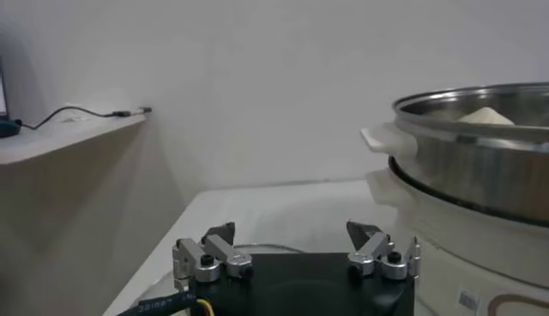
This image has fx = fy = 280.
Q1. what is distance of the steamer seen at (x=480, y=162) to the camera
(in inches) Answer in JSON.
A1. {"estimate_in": 8.9}

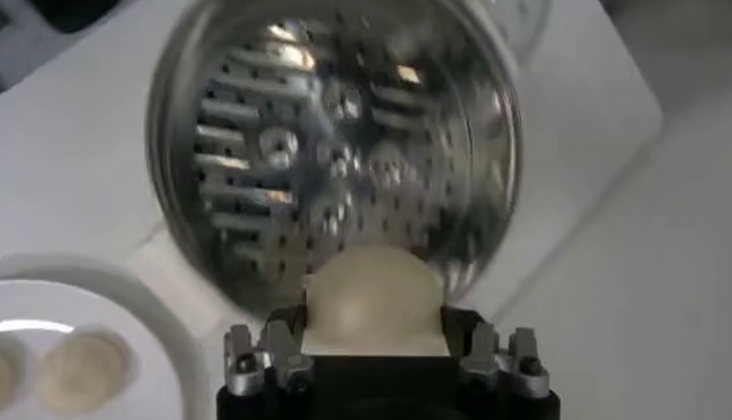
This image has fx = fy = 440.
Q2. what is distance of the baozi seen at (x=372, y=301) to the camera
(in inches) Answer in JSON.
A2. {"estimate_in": 8.5}

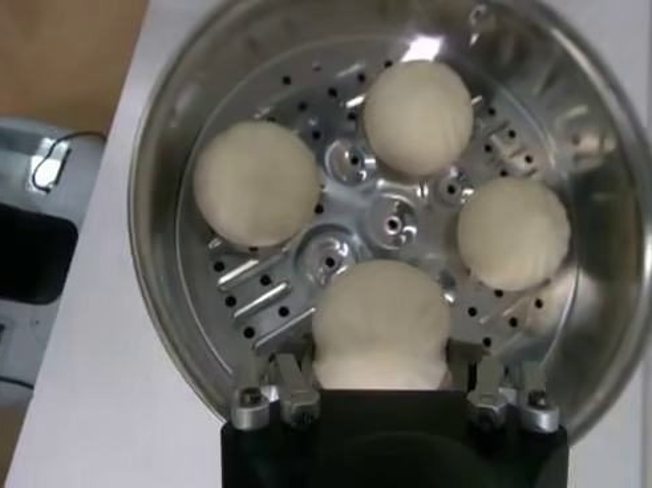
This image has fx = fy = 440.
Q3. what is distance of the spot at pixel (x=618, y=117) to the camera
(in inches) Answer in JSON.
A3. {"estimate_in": 9.8}

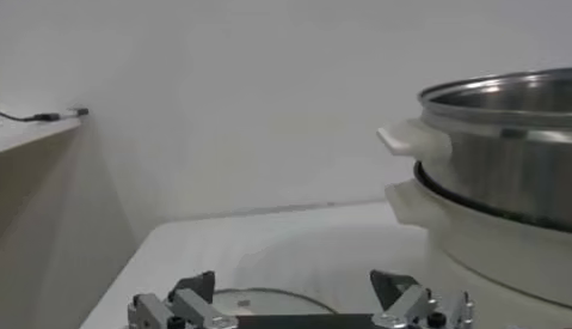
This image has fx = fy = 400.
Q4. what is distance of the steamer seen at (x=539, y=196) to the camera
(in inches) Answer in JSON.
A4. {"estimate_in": 10.1}

